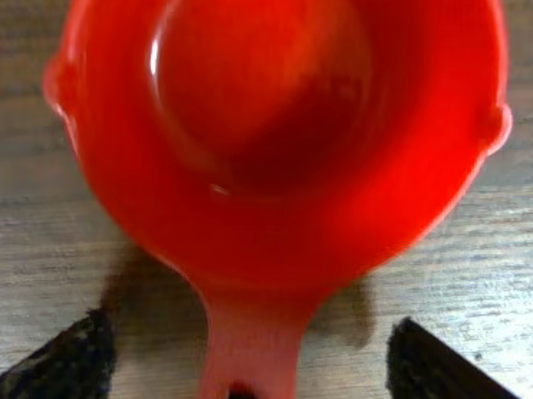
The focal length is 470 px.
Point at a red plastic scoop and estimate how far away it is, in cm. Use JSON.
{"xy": [279, 68], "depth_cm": 8.6}
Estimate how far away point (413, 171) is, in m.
0.074
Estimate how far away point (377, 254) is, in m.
0.071
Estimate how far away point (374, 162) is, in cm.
8.0
